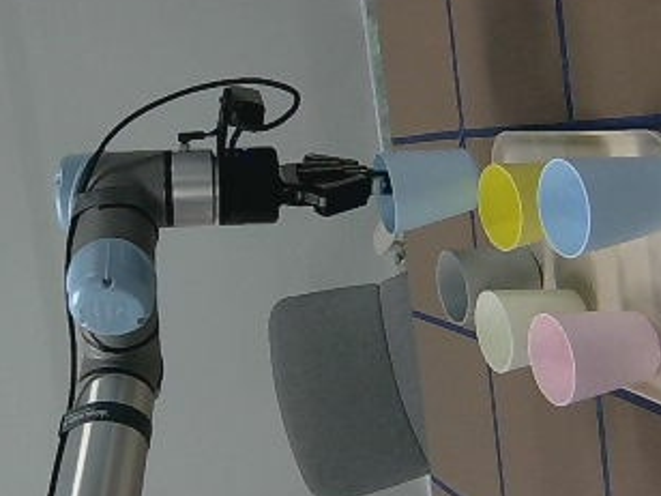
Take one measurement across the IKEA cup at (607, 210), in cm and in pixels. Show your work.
Physical size: about 6.6 cm
Edge pixels: (607, 157), (607, 245)
Size in the image = 245 - 157 = 88 px
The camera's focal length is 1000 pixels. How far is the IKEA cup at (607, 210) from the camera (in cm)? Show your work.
Depth = focal length * physical size / size in the image = 1000 * 6.6 / 88 = 75.0 cm
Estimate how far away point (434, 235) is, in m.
1.251
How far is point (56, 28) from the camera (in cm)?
247.2
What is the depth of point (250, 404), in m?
2.533
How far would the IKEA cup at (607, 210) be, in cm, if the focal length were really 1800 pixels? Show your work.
Depth = focal length * physical size / size in the image = 1800 * 6.6 / 88 = 135.0 cm
